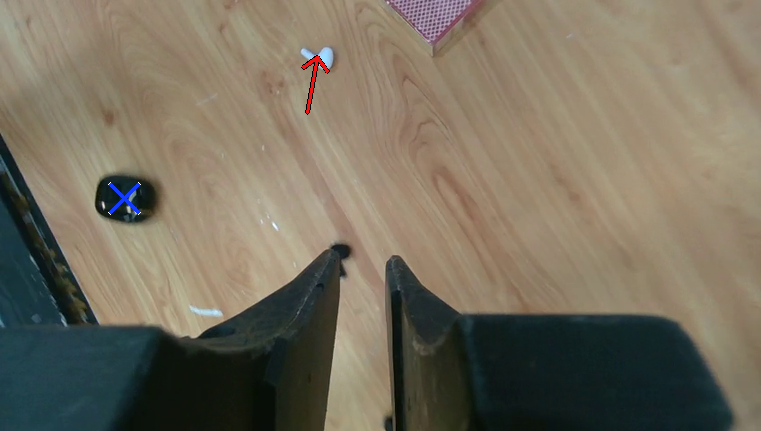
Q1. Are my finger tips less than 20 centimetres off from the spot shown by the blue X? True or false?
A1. False.

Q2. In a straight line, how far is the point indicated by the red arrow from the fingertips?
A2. 23.6 centimetres.

